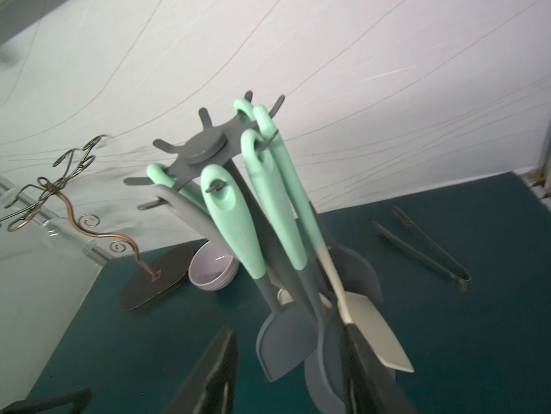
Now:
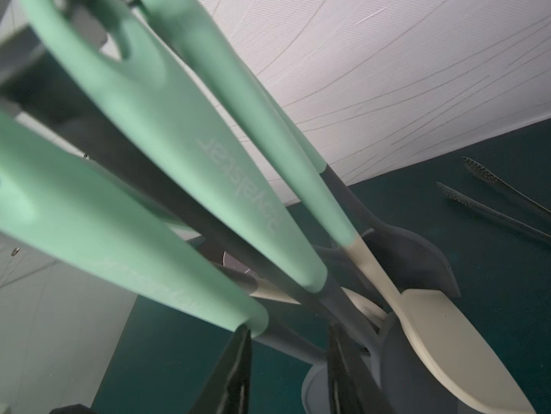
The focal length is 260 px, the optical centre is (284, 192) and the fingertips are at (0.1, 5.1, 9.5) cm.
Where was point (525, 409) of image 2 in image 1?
[408, 367]
